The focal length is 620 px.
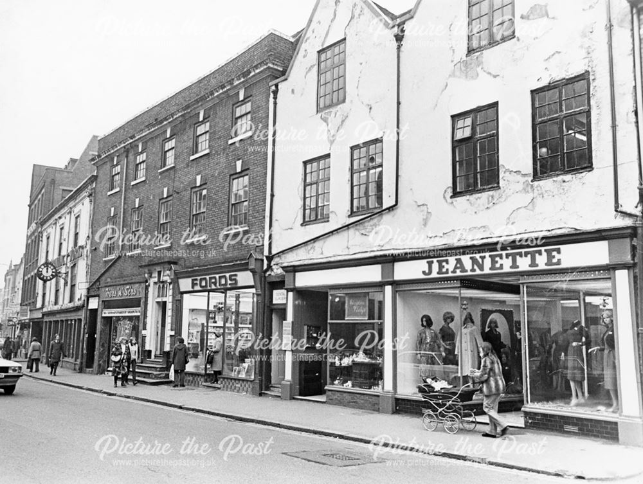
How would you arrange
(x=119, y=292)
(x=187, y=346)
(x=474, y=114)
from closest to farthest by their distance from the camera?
(x=474, y=114) → (x=187, y=346) → (x=119, y=292)

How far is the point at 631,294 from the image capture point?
411 inches

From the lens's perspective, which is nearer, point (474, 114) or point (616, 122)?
point (616, 122)

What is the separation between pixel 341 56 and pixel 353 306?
22.9 ft

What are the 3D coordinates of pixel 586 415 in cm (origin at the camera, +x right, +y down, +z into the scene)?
(467, 307, 1090)

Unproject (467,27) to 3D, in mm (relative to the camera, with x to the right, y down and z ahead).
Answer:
(3285, -4830, 13922)

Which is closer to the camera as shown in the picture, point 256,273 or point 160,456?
point 160,456

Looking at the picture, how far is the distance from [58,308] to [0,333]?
40.5 meters

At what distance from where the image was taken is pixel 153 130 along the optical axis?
2547 cm

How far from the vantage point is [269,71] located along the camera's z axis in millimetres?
19344

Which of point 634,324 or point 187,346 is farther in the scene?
point 187,346

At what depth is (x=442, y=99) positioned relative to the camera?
14.2m

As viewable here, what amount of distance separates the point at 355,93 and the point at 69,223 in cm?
2502

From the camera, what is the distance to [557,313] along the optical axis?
1192 cm

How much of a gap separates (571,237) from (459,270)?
2.61 metres

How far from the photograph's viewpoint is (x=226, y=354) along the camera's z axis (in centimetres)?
2006

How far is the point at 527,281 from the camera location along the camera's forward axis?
474 inches

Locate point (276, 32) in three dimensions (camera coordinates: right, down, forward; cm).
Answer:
(-143, -671, 1977)

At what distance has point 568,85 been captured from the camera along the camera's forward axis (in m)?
12.0

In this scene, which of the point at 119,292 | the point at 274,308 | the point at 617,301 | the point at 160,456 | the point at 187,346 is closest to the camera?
the point at 160,456

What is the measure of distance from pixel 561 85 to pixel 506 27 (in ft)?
6.46

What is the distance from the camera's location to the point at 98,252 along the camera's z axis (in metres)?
29.7

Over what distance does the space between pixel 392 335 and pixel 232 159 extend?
9.16 metres
